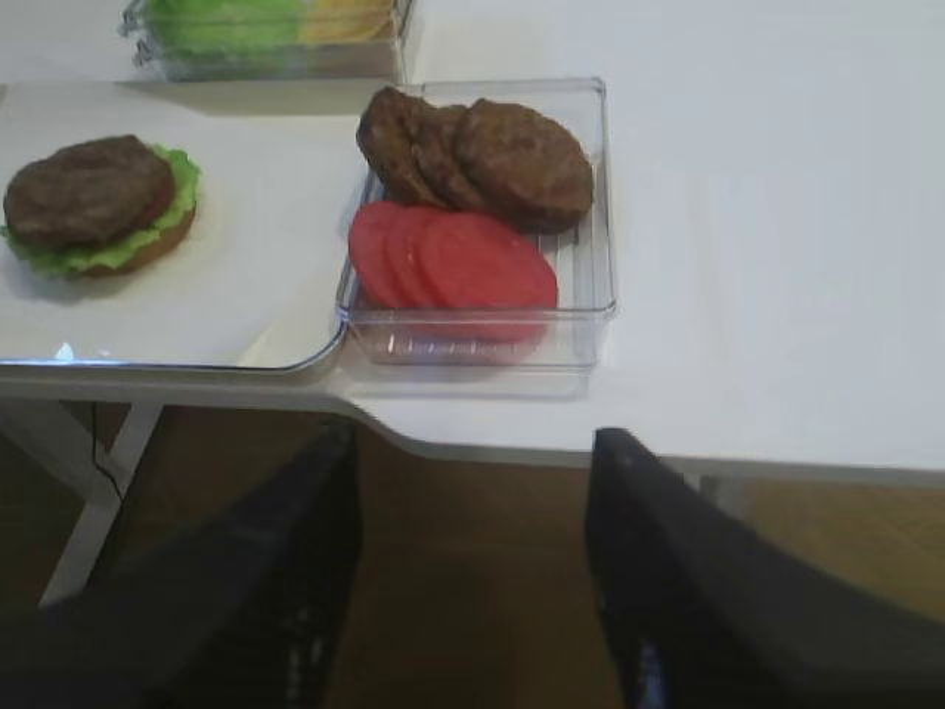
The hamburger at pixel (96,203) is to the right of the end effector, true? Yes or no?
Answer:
no
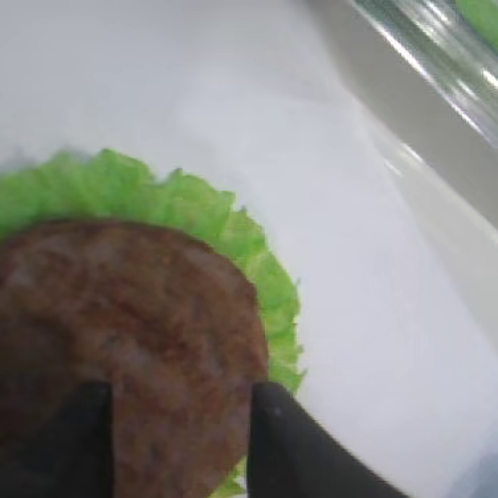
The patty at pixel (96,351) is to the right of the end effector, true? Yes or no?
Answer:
no
